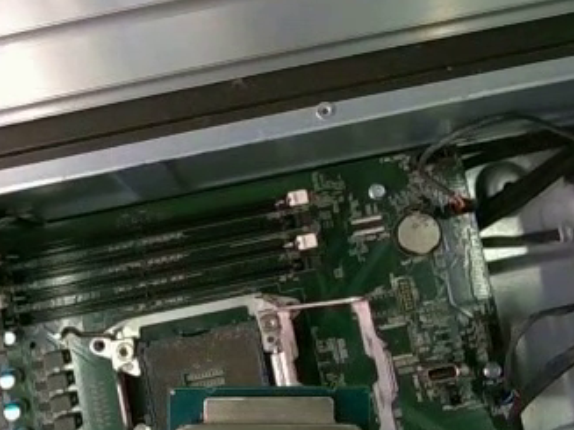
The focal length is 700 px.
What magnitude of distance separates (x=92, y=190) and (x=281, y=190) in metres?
0.091

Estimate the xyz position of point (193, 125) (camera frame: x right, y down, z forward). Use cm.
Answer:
(-2.6, -2.5, 19.0)

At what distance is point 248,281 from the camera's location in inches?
13.17

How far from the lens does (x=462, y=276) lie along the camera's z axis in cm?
34.2

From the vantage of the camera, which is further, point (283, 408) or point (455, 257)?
point (455, 257)

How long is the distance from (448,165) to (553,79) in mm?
149

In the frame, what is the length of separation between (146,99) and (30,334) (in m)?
0.184

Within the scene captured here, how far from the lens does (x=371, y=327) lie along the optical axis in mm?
331

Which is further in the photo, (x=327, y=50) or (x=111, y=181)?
(x=327, y=50)

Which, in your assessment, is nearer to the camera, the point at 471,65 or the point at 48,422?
the point at 471,65

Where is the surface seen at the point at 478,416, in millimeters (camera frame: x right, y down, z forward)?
(90, 96, 337)

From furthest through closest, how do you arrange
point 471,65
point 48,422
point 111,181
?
point 48,422 > point 111,181 > point 471,65

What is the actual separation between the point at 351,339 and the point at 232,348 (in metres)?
0.057

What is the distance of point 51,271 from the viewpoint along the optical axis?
328 millimetres

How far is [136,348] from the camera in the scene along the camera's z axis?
1.068 ft

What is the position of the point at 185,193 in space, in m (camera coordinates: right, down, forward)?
(-0.050, -0.010, 0.336)

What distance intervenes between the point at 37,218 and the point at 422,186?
188 millimetres

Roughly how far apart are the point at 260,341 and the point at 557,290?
0.152 metres

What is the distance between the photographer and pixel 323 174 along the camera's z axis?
1.123 ft

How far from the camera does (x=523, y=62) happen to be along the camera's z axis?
0.648 feet

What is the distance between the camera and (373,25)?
37.2cm

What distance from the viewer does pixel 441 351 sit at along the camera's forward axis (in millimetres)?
339

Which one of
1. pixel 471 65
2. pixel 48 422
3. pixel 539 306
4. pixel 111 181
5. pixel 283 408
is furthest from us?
pixel 539 306
